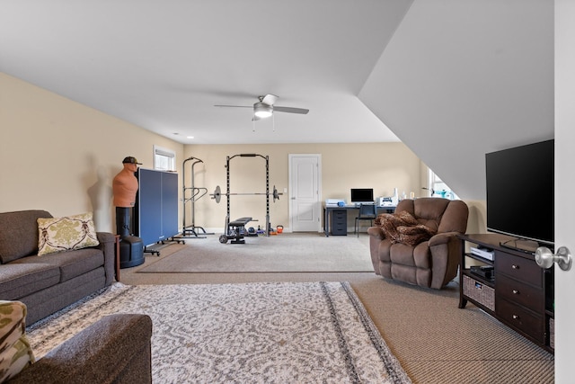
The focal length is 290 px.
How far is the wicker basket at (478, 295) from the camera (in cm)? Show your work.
Opposite edges: (463, 275), (493, 311)
Physical size ≈ 40.2 cm
Size in the image = √((493 - 463)² + (311 - 275)²) = 47 px
Depth = focal length · physical size / size in the image = 290 · 40.2 / 47 = 248.0 cm
